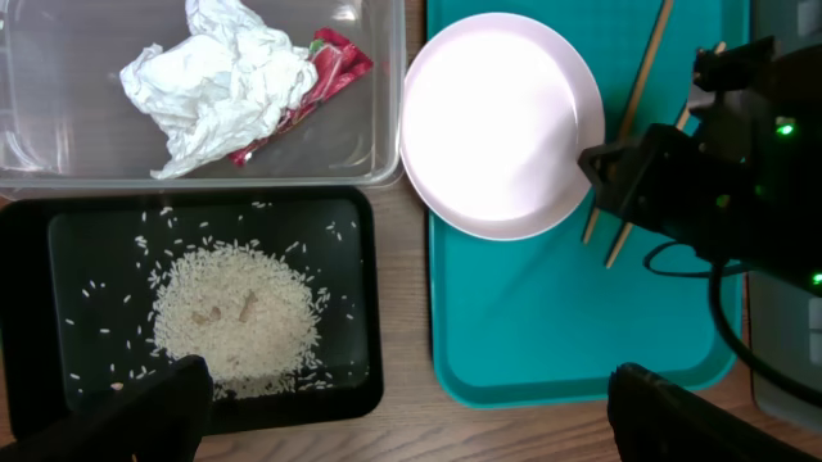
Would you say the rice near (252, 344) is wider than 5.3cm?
yep
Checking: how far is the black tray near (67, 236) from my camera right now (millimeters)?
331mm
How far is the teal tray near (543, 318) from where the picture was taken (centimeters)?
38.9cm
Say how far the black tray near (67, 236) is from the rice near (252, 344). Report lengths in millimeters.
169mm
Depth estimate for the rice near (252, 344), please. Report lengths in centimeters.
35.4cm
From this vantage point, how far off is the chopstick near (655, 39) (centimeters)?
38.4cm
